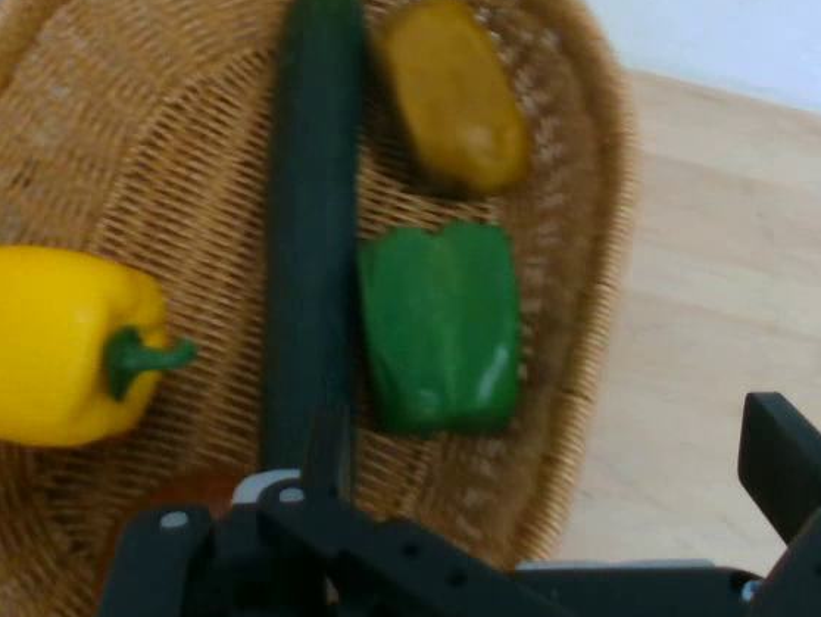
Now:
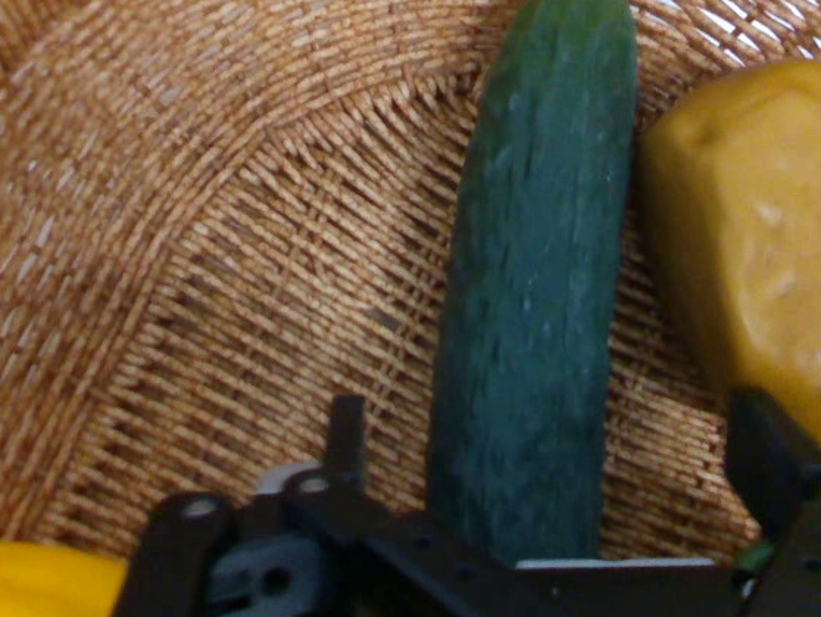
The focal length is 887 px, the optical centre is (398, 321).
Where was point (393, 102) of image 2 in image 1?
[242, 55]
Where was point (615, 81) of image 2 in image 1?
[346, 20]
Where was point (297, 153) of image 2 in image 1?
[192, 86]
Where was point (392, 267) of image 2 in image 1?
[250, 140]
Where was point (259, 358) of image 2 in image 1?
[181, 194]
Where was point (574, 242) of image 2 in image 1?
[327, 94]
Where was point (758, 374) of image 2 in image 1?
[424, 145]
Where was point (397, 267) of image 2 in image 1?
[253, 140]
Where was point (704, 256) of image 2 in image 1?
[394, 94]
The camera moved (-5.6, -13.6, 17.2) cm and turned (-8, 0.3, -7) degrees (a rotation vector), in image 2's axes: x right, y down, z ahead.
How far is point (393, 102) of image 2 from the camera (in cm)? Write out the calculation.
Match in image 1: (242, 55)
Lens distortion: small
Without the rotation = (242, 55) rotated by (8, -0.3, 7) degrees = (272, -106)
Disparity in y = -106 - 102 = -208 px
Pixels from centre = -106 - 321 = -427 px
Depth = (focal length * move down - pixels from centre * move ahead) / disparity = (887 * (-13.6) - (-427) * 17.2) / (-208) = (-12063.2 - (-7344.4)) / (-208) = -4718.8 / (-208) = 22.7 cm
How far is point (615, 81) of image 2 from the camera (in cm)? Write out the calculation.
Match in image 1: (346, 20)
Lens distortion: small
Without the rotation = (346, 20) rotated by (8, -0.3, 7) degrees = (385, -131)
Disparity in x = 385 - 615 = -230 px
Pixels from centre = 385 - 398 = -13 px
Depth = (focal length * move right - pixels from centre * move ahead) / disparity = (887 * (-5.6) - (-13) * 17.2) / (-230) = (-4967.2 - (-223.6)) / (-230) = -4743.6 / (-230) = 20.6 cm
